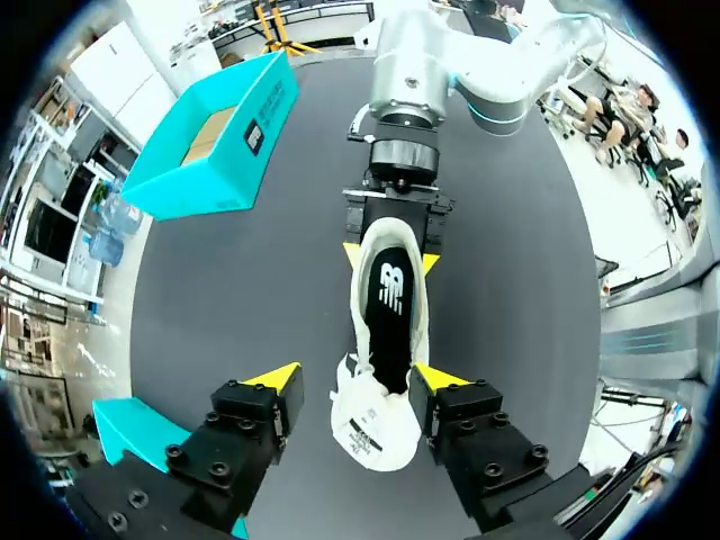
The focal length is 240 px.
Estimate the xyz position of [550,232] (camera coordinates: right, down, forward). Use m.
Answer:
(0.340, -0.077, 0.314)

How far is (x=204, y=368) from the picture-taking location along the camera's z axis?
0.315 m

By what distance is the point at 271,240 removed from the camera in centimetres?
35.6

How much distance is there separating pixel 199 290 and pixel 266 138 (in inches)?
12.01

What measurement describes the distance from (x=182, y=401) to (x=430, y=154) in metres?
0.528

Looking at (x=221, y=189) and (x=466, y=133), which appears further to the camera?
(x=466, y=133)

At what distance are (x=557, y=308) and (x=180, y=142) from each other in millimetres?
887

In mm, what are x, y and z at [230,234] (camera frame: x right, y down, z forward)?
(-224, -72, 369)

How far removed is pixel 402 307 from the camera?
27.1 centimetres

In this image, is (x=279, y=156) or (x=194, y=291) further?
(x=279, y=156)

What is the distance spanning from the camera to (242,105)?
27.6 centimetres

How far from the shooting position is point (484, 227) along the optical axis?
328 mm

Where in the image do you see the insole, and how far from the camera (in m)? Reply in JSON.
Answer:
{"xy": [388, 309], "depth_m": 0.275}

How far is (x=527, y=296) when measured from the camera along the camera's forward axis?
11.59 inches

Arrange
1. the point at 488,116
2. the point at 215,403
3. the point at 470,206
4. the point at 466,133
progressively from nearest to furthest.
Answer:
the point at 215,403 < the point at 488,116 < the point at 470,206 < the point at 466,133

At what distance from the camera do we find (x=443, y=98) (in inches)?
8.09

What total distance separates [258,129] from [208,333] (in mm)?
363

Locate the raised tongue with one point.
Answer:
(366, 422)

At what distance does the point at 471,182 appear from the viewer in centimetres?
34.9
